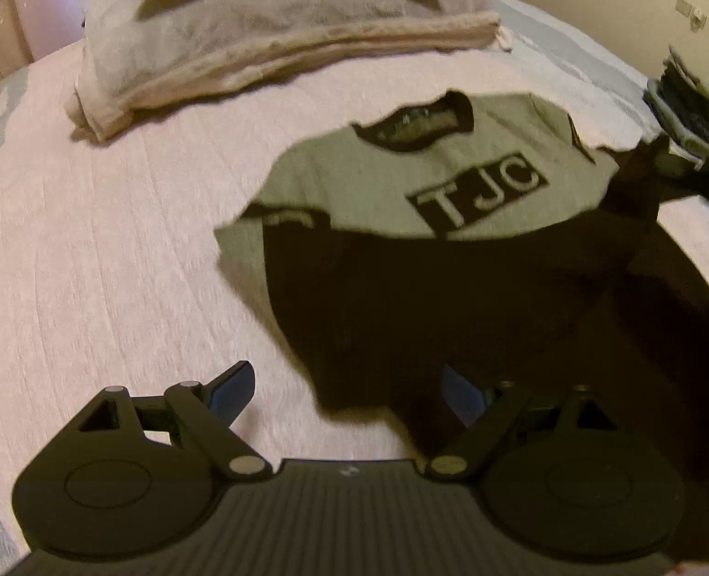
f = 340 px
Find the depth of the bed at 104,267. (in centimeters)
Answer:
about 22.4 centimeters
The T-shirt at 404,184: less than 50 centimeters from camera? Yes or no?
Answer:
yes
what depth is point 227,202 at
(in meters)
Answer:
about 0.264 meters
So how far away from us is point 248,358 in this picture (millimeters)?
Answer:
about 201 millimeters
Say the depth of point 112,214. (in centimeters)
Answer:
about 25.2 centimeters
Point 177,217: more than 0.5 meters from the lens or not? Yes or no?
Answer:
no
